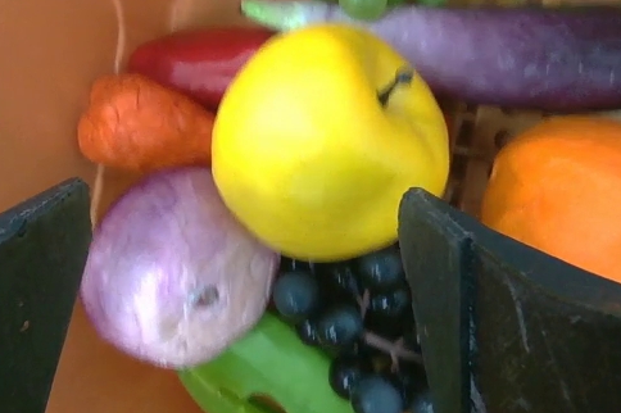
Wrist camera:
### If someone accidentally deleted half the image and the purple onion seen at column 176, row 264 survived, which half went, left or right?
right

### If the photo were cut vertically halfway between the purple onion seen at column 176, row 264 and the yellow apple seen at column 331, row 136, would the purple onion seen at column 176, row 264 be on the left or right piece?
left

